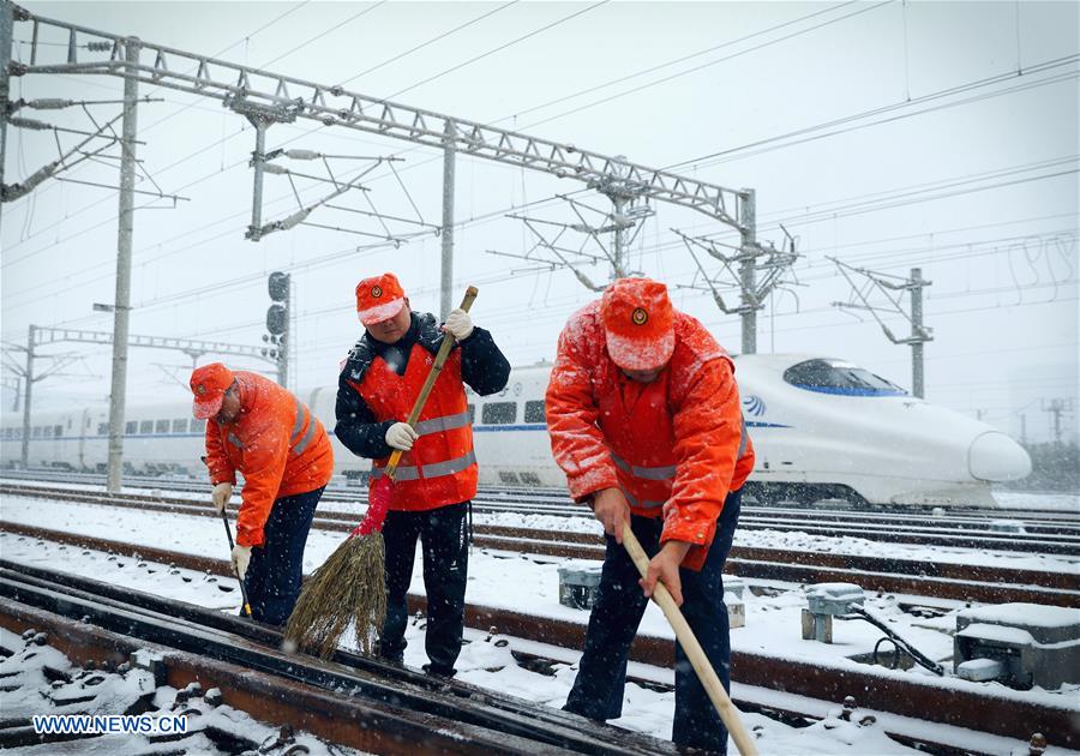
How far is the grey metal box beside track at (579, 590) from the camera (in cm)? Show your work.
Edge pixels: (579, 566), (579, 610)
Physical size ≈ 26.0 cm
Size in pixels = 610 − 566 = 44 px
Focal length ≈ 900 px
Depth = focal length × physical size / size in pixels = 900 × 26.0 / 44 = 531.8 cm
